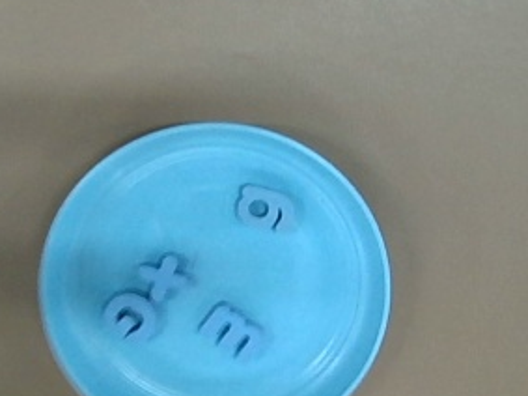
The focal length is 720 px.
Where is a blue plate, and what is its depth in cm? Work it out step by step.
Pixel: (215, 279)
Edges: (40, 288), (389, 288)
Size in the image = 389 − 40 = 349 px
Actual size ≈ 19.6 cm
Distance from the camera = focal length × actual size / size in the image = 720 × 19.6 / 349 = 40.4 cm
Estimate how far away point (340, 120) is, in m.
0.407
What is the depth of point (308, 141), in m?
0.410
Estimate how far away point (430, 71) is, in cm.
40.1
